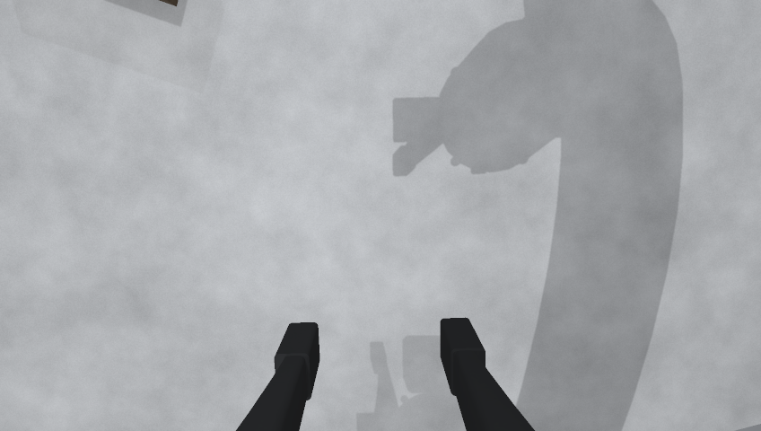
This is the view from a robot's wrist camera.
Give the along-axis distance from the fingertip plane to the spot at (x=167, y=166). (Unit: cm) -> 17.9 cm or so.
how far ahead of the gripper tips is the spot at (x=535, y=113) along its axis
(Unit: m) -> 0.180 m or so.
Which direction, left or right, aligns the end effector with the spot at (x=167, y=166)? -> Should be left.
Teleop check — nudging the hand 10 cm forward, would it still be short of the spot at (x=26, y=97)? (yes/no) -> Yes.
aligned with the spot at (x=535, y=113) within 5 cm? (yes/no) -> No.
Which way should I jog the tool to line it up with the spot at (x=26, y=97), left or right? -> Going by the photo, left.
